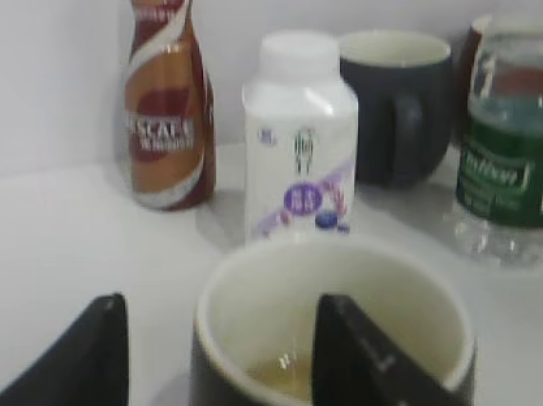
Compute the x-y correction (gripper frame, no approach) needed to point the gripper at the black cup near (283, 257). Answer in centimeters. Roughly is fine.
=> right 2; down 3
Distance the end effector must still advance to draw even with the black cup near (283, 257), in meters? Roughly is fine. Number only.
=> 0.09
